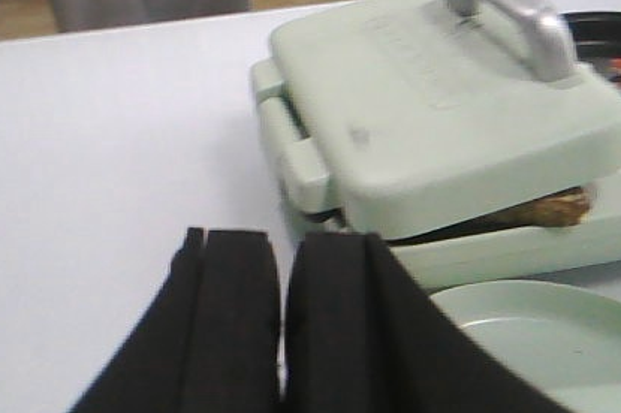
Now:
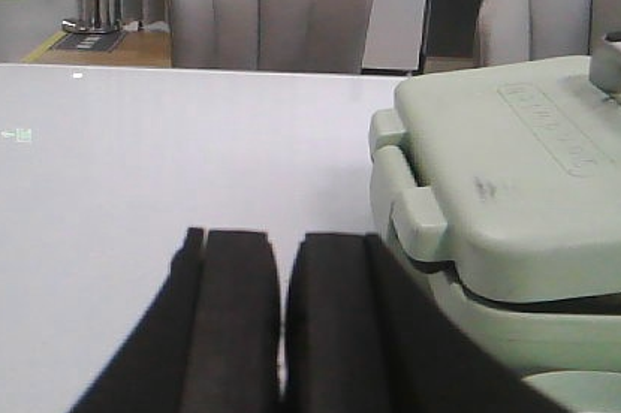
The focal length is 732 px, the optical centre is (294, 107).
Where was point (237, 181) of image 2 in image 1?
[131, 153]
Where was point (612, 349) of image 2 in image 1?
[490, 261]
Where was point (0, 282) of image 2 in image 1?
out of view
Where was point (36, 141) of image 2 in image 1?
out of view
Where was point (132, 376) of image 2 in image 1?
on the gripper
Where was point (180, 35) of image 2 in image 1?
out of view
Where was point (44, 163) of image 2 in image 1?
out of view
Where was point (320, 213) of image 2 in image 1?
[218, 170]
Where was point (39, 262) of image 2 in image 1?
out of view
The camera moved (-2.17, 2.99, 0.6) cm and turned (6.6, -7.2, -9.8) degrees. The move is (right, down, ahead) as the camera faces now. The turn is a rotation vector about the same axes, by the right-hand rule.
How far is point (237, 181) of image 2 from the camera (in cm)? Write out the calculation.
Match in image 1: (131, 153)
Lens distortion: small
Corrected for the turn = (131, 153) rotated by (-6.6, 7.2, 9.8) degrees = (211, 216)
Disparity in y = 216 - 181 = 35 px
Pixels from centre = 216 - 107 = 109 px
Depth = (focal length × move down - pixels from centre × move ahead) / disparity = (732 × 2.99 - 109 × 0.6) / 35 = (2188.68 - 65.4) / 35 = 2123.28 / 35 = 60.7 cm
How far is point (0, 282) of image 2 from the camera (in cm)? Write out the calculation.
Match in image 1: out of view, so can't triangulate
Depth by eye ≈ 46.2 cm
